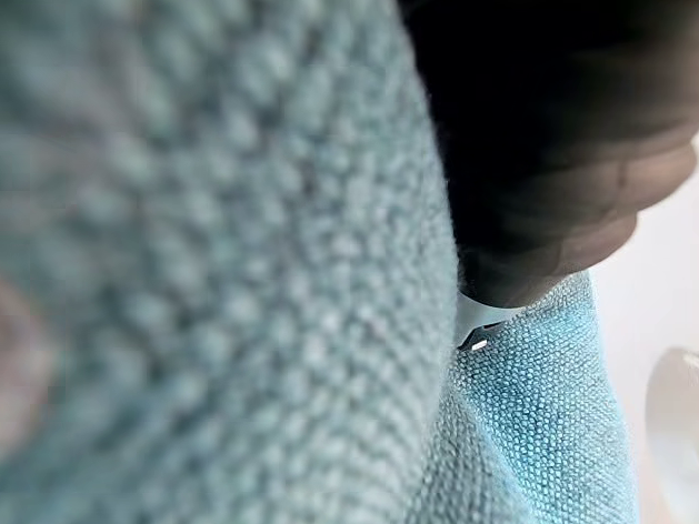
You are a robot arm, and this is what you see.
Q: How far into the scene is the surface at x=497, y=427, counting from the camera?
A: 8.2 centimetres
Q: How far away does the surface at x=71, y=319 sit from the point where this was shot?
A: 3.4 centimetres
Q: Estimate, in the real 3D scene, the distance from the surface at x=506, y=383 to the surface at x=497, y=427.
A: 1.2 centimetres
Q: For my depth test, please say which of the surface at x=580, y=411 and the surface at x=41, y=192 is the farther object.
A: The surface at x=580, y=411
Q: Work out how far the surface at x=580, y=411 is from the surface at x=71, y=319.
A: 10.6 centimetres
